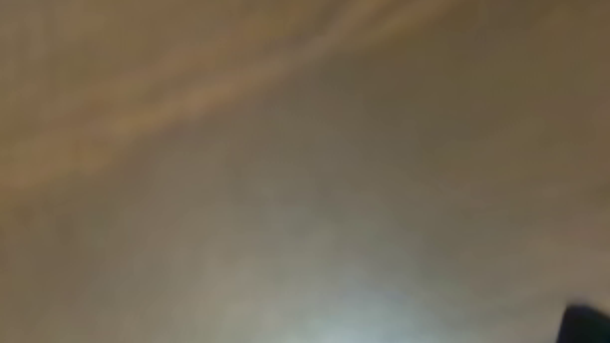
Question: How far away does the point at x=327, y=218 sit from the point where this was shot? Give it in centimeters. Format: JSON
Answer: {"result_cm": 38.0}

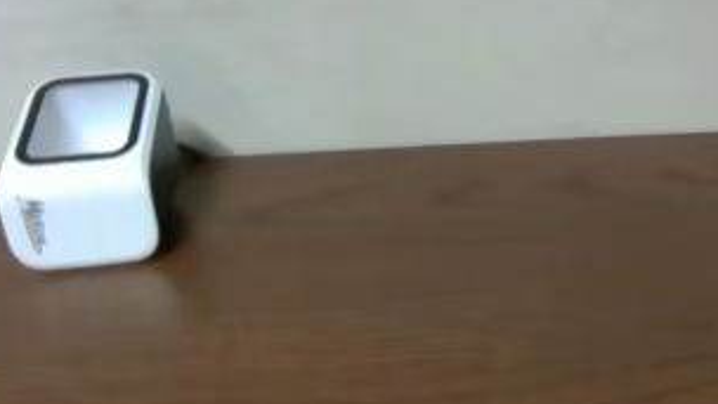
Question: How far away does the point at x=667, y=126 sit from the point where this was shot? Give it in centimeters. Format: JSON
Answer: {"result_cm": 58.9}

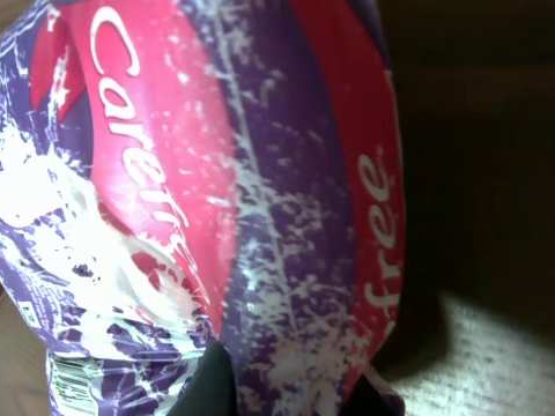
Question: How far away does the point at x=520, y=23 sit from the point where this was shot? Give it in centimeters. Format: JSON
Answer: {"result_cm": 7.8}

